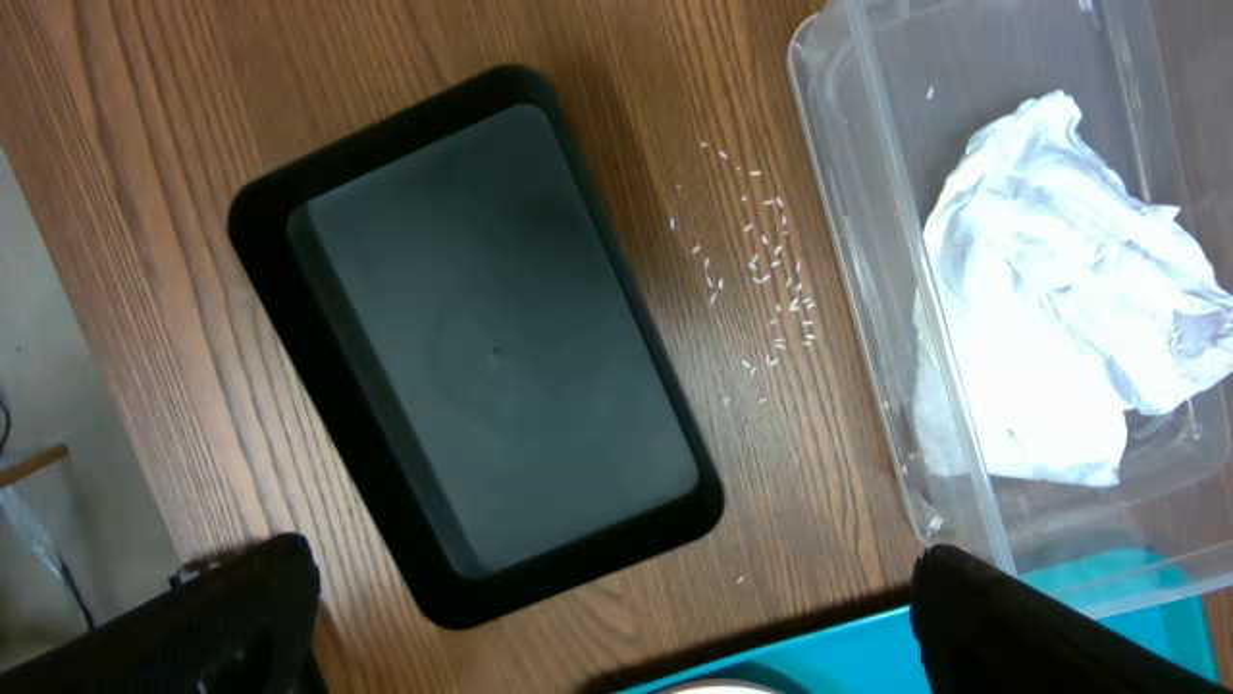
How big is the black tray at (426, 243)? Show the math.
Physical span ≈ 28.7 cm
Edge pixels: (376, 126), (572, 585)
Span in pixels = √((572 - 376)² + (585 - 126)²) = 499 px
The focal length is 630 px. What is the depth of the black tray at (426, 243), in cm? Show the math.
Distance = focal length · physical span / span in pixels = 630 · 28.7 / 499 = 36.2 cm
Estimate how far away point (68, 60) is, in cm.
35.1
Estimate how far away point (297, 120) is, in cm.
35.4
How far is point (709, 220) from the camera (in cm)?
35.9
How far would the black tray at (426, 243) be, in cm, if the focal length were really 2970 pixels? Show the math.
Distance = focal length · physical span / span in pixels = 2970 · 28.7 / 499 = 170.8 cm
